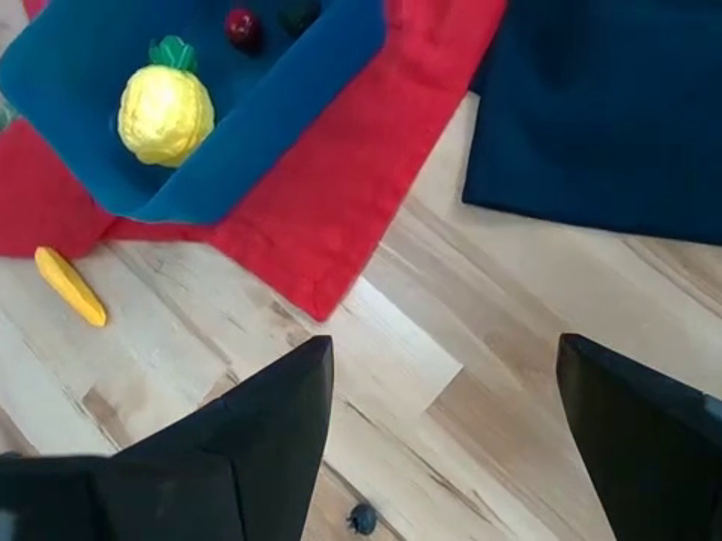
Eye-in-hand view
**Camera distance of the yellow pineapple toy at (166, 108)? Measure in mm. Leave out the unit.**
266

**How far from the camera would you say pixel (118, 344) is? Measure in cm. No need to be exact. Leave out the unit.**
31

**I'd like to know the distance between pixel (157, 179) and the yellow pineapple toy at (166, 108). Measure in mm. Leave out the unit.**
61

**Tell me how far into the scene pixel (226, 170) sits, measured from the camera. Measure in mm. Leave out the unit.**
263

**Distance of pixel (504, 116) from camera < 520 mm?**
yes

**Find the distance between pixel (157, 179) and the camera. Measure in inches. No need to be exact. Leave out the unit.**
12

